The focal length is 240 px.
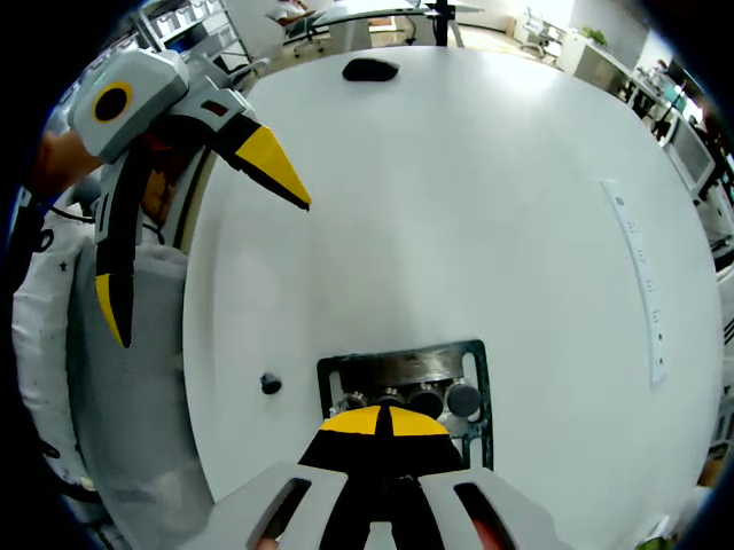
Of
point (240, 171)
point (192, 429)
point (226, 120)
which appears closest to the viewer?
point (226, 120)

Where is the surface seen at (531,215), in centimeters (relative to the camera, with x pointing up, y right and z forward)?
(8.1, 15.8, 20.8)

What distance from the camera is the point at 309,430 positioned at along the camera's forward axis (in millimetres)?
183

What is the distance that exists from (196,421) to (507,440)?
12.66 inches

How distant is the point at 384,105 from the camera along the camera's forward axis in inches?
10.48

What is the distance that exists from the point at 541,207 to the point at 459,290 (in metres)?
0.141

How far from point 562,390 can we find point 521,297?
10.0cm

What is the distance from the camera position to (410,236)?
21.4 cm

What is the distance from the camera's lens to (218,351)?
0.682 feet

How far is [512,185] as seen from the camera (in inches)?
8.60

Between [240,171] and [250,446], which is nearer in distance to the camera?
[250,446]

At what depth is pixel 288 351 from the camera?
0.660 ft

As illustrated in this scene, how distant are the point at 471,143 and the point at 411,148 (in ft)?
0.249

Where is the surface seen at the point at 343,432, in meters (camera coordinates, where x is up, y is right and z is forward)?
(-0.051, -0.013, 0.079)

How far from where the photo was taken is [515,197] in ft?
0.703

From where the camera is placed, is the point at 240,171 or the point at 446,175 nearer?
the point at 446,175

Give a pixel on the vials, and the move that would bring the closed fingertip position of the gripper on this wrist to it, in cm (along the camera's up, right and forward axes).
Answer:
(427, 401), offset (0.3, 2.2, -0.3)

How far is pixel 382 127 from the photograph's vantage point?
254 mm
